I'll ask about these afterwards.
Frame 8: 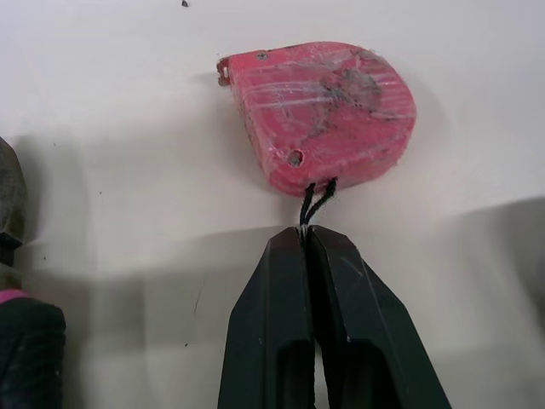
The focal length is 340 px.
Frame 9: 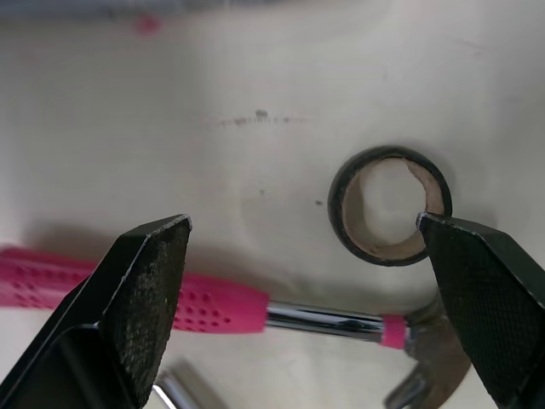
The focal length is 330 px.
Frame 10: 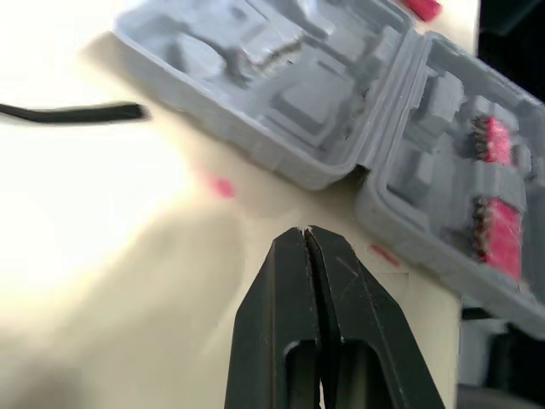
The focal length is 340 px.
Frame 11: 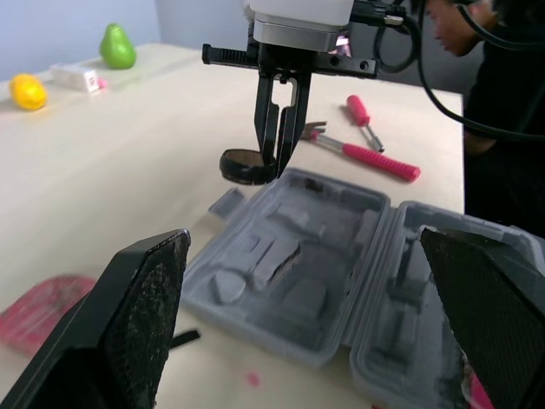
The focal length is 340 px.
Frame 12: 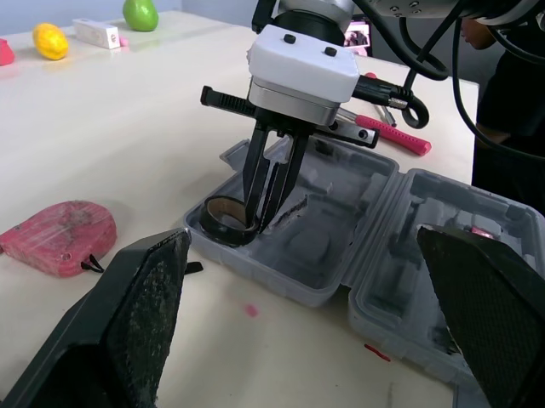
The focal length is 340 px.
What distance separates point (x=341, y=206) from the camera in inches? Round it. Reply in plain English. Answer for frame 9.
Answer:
The camera sees point (x=341, y=206) at a depth of 4 inches.
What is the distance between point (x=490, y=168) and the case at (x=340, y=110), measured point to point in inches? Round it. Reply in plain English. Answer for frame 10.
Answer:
The distance from point (x=490, y=168) to the case at (x=340, y=110) is 4 inches.
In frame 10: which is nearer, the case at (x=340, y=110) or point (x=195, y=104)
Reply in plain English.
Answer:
Looking at the case at (x=340, y=110) and point (x=195, y=104), what sits nearer the lens is point (x=195, y=104).
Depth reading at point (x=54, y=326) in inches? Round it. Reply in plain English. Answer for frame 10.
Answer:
The camera is separated from point (x=54, y=326) by 4 inches.
